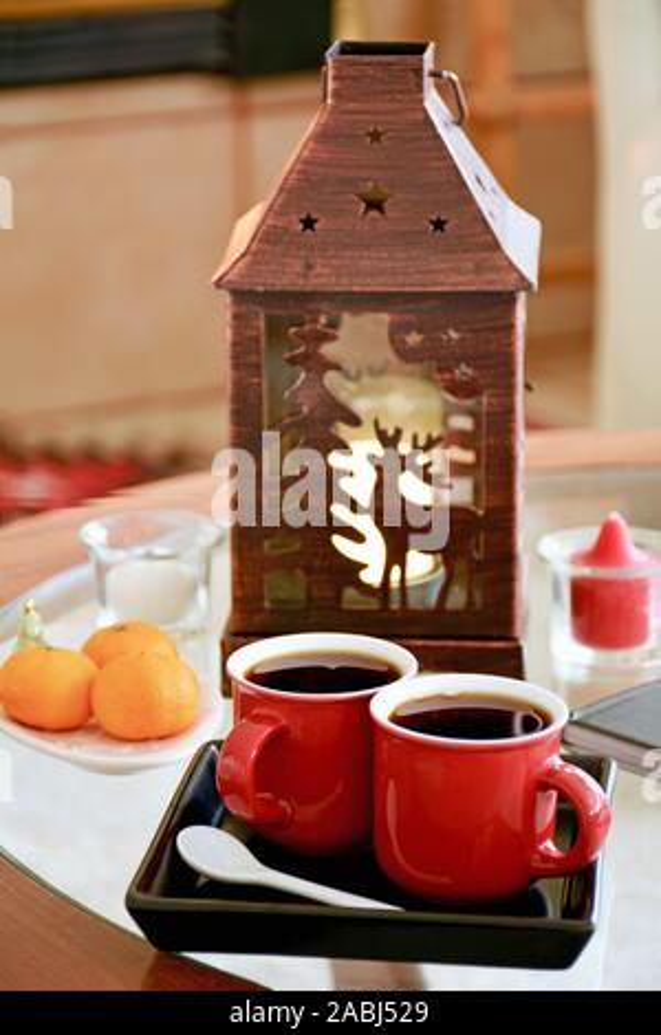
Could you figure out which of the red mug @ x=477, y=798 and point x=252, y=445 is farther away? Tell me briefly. Point x=252, y=445 is deeper.
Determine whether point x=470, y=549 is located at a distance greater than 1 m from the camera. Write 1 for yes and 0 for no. 1
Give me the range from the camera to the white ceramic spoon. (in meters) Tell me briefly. Depth: 1.100 m.
